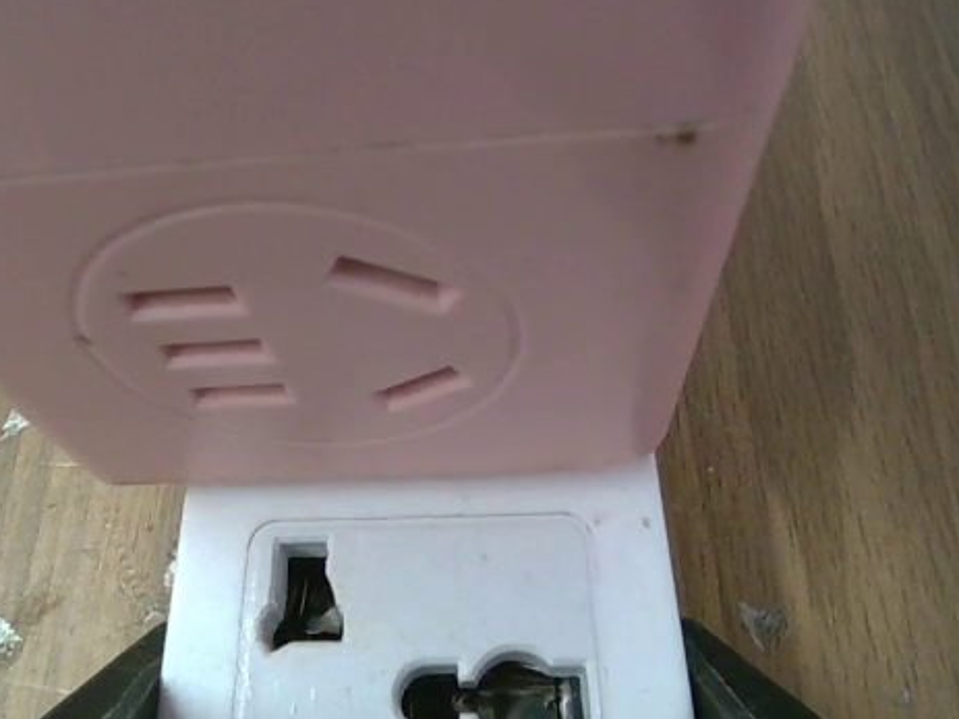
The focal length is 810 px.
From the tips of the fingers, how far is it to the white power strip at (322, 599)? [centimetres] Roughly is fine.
around 2 cm
